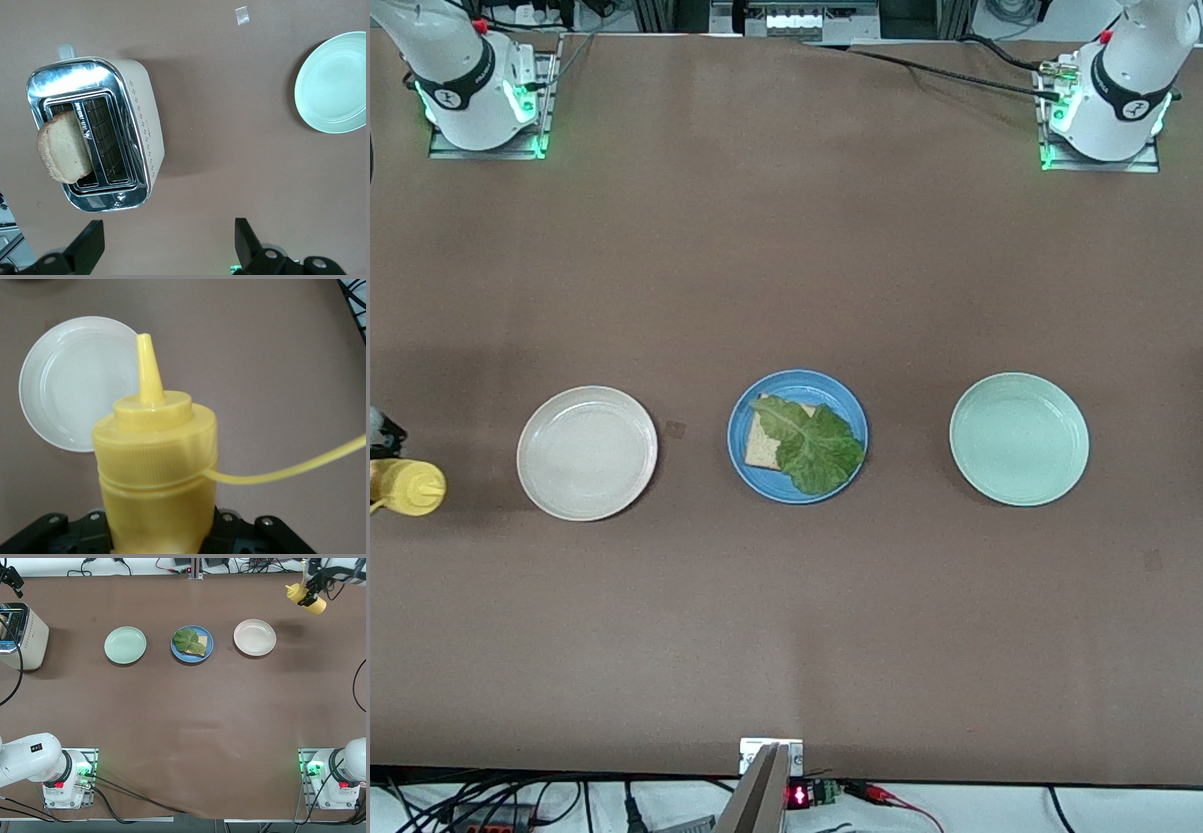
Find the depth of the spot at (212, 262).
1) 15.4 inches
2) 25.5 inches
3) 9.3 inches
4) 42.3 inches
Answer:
2) 25.5 inches
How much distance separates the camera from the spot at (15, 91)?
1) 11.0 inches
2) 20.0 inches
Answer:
2) 20.0 inches
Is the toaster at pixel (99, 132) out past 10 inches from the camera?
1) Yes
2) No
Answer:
1) Yes
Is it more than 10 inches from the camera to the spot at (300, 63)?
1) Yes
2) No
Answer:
1) Yes
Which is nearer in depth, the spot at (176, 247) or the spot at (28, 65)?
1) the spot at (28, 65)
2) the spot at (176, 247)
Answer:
1) the spot at (28, 65)
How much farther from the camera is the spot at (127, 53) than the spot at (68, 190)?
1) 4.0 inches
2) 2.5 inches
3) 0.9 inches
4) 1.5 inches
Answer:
1) 4.0 inches
